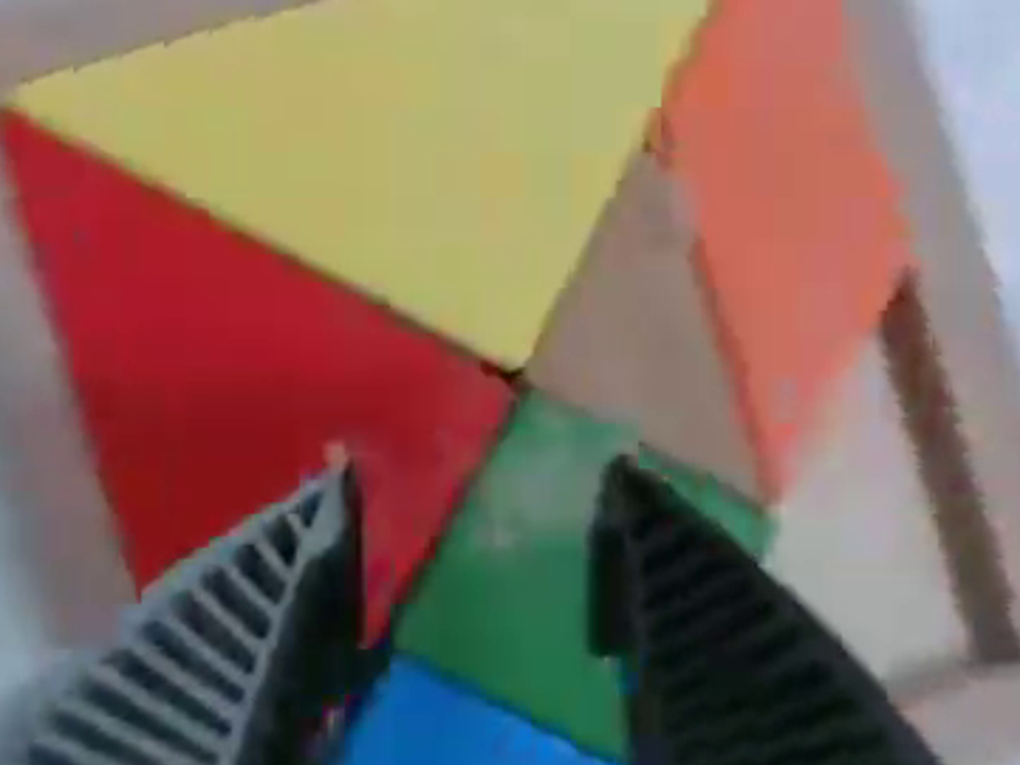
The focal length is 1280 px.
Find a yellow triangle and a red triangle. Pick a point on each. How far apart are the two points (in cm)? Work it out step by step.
Yellow triangle: at (425, 134), depth: about 14.3 cm
Red triangle: at (224, 359), depth: about 14.2 cm
Gap in the image plane: about 3.4 cm
Depth gap = 14.3 - 14.2 = 0.1 cm
Straight-line distance = sqrt(gap in the image plane^2 + depth gap^2) = sqrt(3.4^2 + 0.1^2) = 3.4 cm
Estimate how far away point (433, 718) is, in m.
0.15
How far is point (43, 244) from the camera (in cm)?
14.1
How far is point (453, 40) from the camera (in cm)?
14.3
